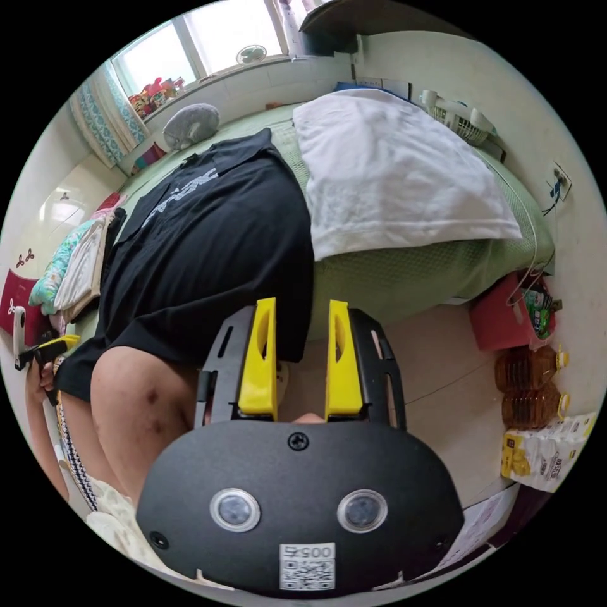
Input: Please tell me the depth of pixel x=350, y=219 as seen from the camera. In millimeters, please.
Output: 153
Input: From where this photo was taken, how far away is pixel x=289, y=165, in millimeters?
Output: 272
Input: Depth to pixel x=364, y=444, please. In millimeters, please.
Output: 43
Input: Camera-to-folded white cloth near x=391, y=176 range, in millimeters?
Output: 141
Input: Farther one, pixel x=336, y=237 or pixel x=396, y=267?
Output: pixel x=396, y=267
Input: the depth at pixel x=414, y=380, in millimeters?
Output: 548
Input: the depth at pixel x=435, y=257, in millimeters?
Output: 180
